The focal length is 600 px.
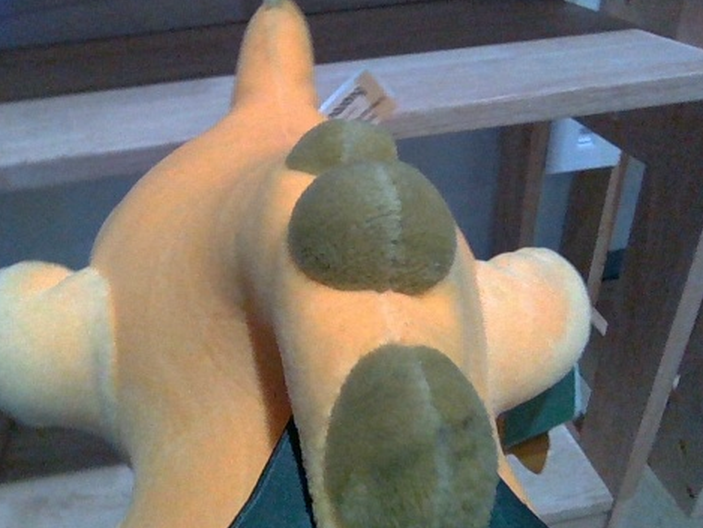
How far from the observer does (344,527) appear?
62 mm

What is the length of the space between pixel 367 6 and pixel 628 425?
0.447 metres

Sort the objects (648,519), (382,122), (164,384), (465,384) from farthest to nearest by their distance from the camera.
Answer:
(648,519) > (382,122) > (164,384) > (465,384)

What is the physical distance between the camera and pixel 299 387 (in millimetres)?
71

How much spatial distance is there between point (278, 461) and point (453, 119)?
0.283 metres

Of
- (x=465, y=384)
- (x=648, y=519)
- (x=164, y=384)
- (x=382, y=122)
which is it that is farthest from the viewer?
(x=648, y=519)

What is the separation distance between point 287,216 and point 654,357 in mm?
484

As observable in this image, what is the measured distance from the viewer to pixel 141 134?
0.312 meters

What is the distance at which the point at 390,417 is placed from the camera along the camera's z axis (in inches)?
2.46

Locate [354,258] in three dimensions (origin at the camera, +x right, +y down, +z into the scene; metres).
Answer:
(0.000, -0.001, 0.070)

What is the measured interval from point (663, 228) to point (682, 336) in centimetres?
8.7

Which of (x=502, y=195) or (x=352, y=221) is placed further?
(x=502, y=195)

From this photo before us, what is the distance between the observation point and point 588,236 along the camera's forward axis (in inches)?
29.43

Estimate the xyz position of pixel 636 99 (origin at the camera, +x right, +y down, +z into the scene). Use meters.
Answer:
(0.161, -0.094, 0.346)

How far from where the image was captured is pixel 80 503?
0.587 meters

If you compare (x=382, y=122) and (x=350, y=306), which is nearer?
(x=350, y=306)

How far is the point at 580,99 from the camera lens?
13.39 inches

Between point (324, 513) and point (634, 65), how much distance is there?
1.239 ft

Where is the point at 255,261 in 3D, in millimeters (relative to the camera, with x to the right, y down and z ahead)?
(-15, 0, 92)

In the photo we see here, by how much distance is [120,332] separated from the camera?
0.451 feet

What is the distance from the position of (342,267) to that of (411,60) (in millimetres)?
361

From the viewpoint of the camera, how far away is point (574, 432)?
0.661 metres

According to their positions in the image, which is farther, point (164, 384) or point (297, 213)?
point (164, 384)
